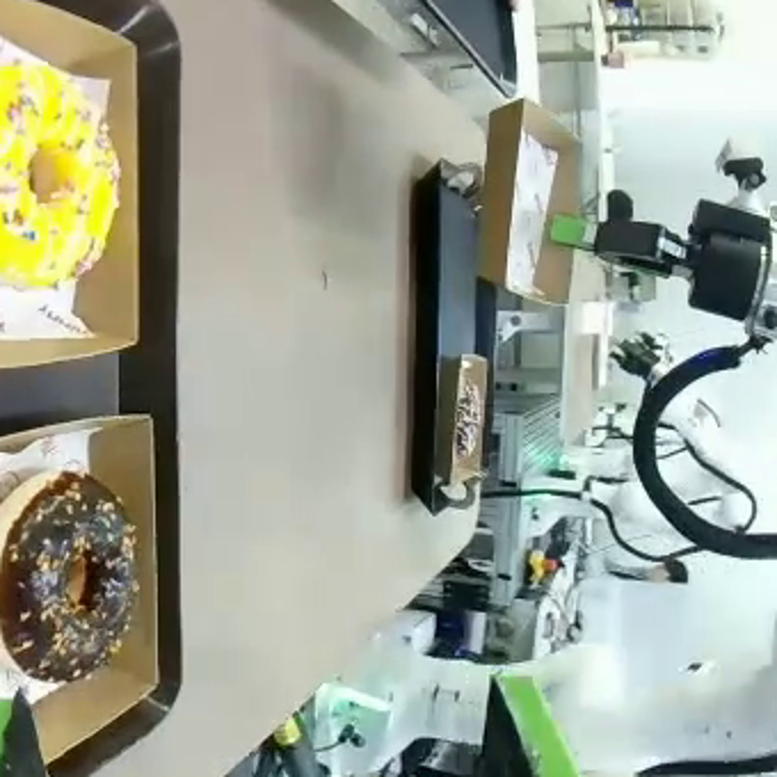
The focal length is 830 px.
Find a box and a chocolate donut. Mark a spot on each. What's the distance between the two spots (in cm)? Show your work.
Box: pixel (60, 37), depth ≈ 32.8 cm
Chocolate donut: pixel (60, 547), depth ≈ 33.7 cm
Gap across the image ≈ 22.3 cm
Depth gap = 33.7 - 32.8 = 0.9 cm
Straight-line distance = sqrt(gap across the image^2 + depth gap^2) = sqrt(22.3^2 + 0.9^2) = 22.3 cm
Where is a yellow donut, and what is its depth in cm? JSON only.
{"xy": [23, 131], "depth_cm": 29.3}
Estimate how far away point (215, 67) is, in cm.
48.6
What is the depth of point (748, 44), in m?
3.830
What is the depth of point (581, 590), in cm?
287.9
